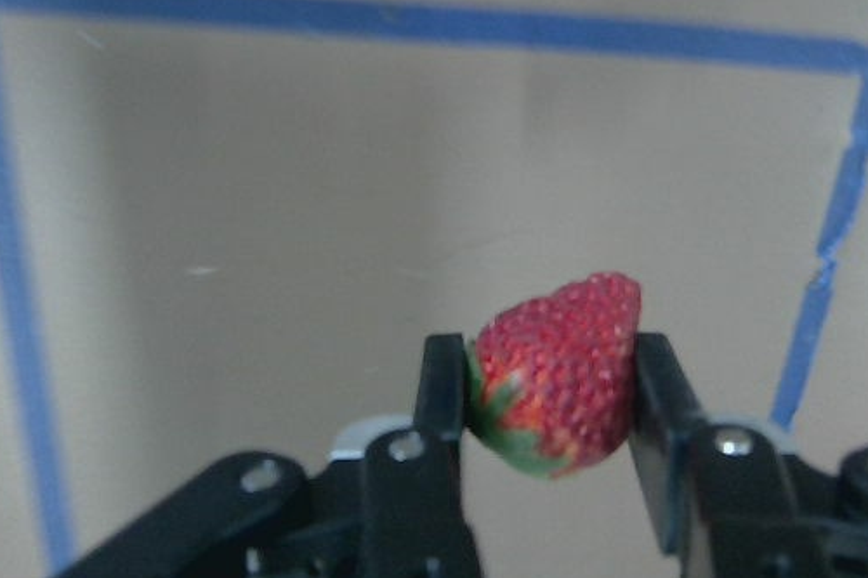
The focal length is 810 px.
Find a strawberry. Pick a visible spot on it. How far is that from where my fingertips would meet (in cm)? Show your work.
Where the fingertips would meet: at (548, 379), depth: about 15.9 cm
Strawberry: at (551, 367), depth: about 13.5 cm
Forward = object depth - fingertip depth = 13.5 - 15.9 = -2.4 cm
Right of the fingertips: about -0.1 cm
Down from the fingertips: about -0.8 cm
Total distance = sqrt(forward^2 + right^2 + down^2) = sqrt((-2.4)^2 + (-0.1)^2 + (-0.8)^2) = 2.5 cm
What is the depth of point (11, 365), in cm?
23.2
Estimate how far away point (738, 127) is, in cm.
23.0
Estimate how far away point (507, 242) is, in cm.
23.6
